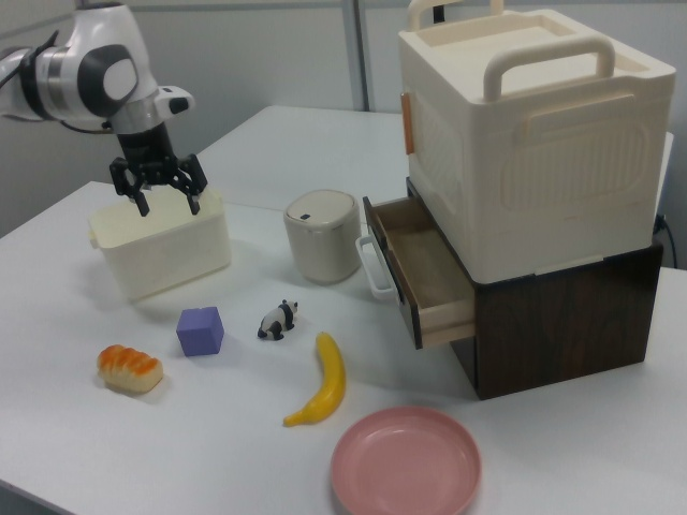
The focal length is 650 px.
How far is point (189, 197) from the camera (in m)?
1.077
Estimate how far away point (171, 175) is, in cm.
105.5
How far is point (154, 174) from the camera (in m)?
1.057
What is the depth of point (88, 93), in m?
0.844
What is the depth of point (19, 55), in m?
0.874
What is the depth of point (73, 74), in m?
0.836
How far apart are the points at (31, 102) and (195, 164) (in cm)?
26.3
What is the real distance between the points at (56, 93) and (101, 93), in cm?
5.7
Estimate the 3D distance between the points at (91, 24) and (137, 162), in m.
0.218
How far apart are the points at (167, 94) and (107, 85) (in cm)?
14.4
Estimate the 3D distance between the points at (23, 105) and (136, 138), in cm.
16.7
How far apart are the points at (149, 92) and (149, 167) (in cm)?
13.3
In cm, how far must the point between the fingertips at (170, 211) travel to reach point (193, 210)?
5.1
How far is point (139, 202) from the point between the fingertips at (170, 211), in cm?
5.3
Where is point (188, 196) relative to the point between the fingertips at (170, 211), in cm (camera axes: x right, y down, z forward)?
4.0, -2.2, -3.8
